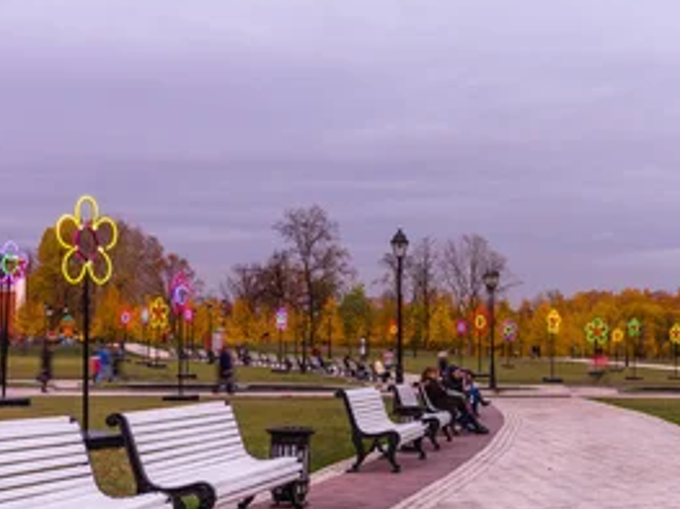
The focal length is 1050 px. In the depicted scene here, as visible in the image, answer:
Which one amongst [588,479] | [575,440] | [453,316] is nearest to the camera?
[588,479]

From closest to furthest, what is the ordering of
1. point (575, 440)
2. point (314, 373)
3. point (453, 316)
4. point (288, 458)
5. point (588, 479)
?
1. point (288, 458)
2. point (588, 479)
3. point (575, 440)
4. point (314, 373)
5. point (453, 316)

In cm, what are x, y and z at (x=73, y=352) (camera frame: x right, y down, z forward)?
(-1731, 653, 7143)

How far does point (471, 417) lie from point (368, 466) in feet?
17.2

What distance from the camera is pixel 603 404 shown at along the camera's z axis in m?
26.4

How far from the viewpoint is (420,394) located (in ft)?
53.0

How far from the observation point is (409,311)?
74.1 m

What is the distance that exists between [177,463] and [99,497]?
3.80 feet

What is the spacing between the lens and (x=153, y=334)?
7286cm

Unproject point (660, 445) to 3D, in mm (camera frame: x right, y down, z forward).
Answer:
(4720, 2830, 14944)

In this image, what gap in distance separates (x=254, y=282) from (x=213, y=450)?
61524 millimetres

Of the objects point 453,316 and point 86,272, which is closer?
point 86,272

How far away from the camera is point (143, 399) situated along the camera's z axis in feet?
90.6

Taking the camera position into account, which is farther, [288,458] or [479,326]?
[479,326]

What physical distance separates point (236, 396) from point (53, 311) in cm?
3053

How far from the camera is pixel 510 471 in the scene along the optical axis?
12242mm

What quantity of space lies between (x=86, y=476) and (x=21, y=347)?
3069 inches

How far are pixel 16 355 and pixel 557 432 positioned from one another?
54.3m

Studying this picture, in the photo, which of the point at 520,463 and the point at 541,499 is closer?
the point at 541,499

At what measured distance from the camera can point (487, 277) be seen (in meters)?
33.8

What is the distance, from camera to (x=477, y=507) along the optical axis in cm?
945

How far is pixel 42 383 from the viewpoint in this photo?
32798 millimetres

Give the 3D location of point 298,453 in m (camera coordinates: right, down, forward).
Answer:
(-0.37, 1.84, 9.70)
